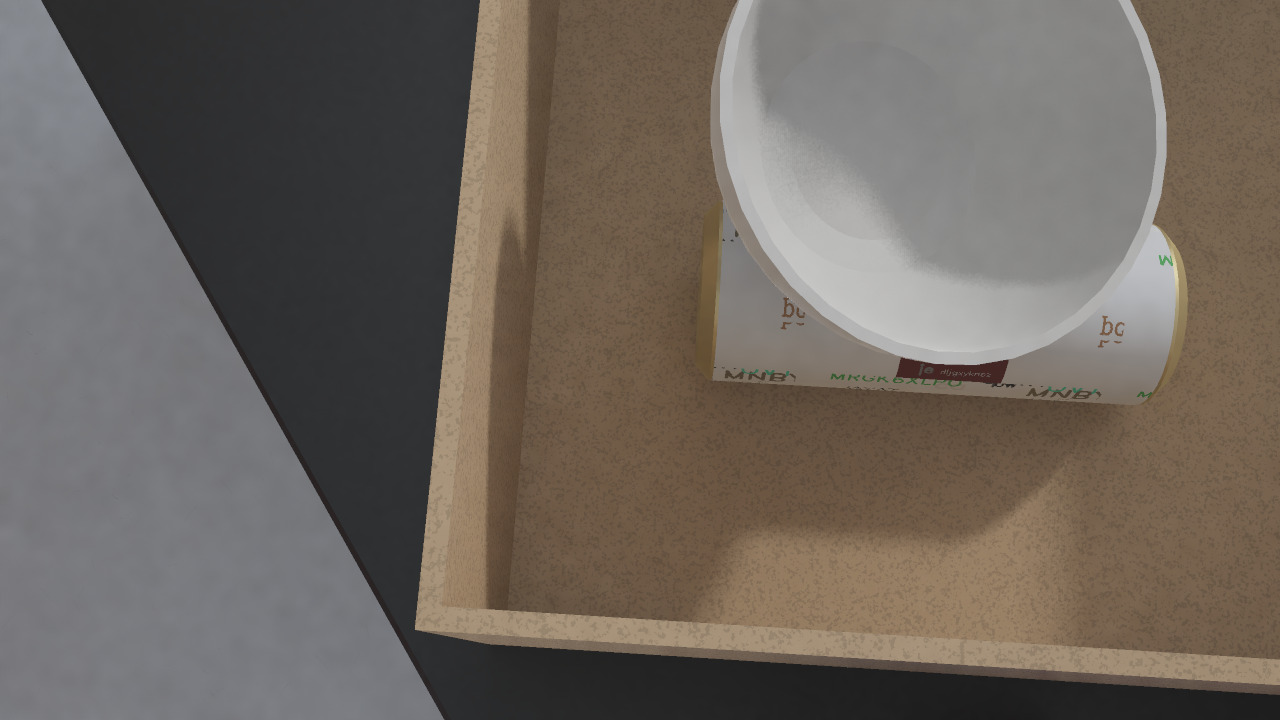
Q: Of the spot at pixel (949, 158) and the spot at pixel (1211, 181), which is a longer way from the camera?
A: The spot at pixel (1211, 181)
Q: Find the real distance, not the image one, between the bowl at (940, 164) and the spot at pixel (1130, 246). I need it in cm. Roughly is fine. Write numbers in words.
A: Six centimetres
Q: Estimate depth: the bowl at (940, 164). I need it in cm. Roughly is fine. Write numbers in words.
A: Thirty-five centimetres
